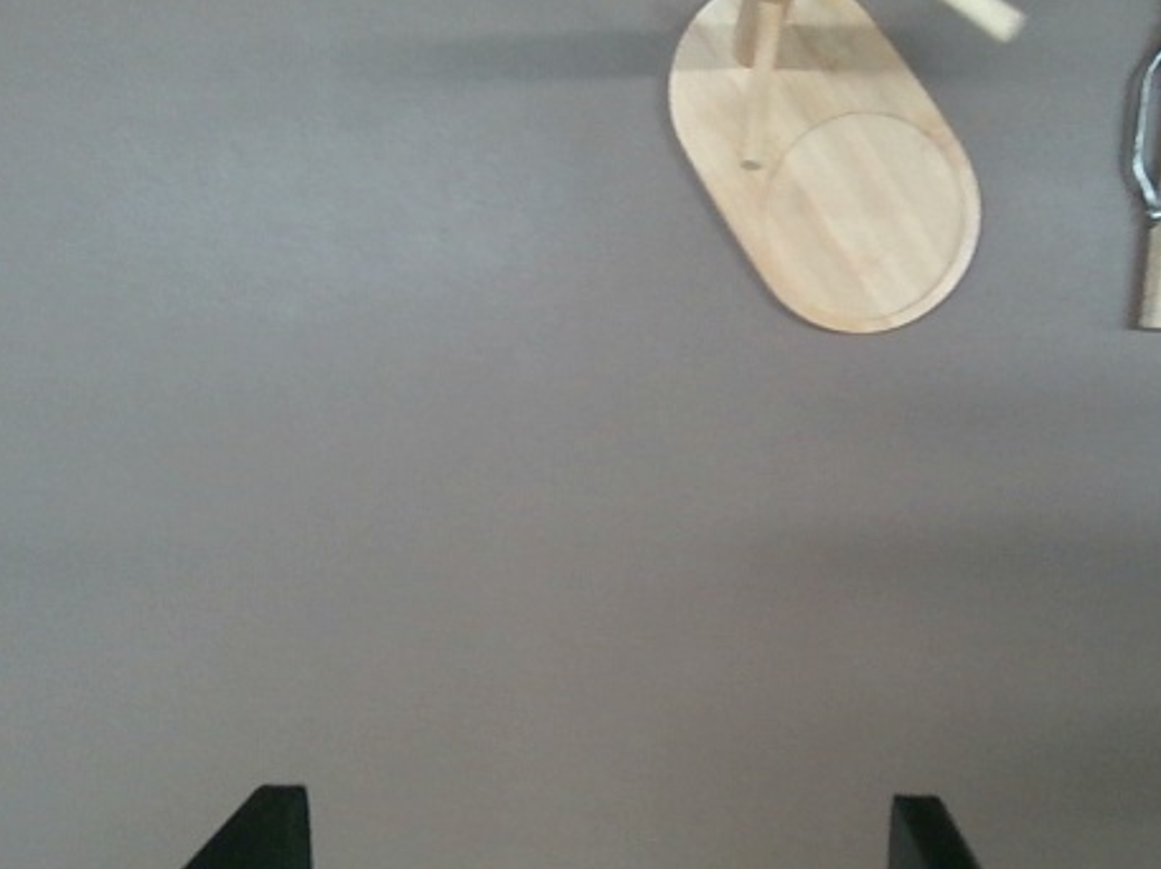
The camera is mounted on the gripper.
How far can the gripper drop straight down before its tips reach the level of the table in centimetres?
The drop is 45.9 centimetres.
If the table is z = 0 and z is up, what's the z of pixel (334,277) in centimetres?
It's 0.0 centimetres up.
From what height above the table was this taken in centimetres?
The camera is at 60.9 centimetres.
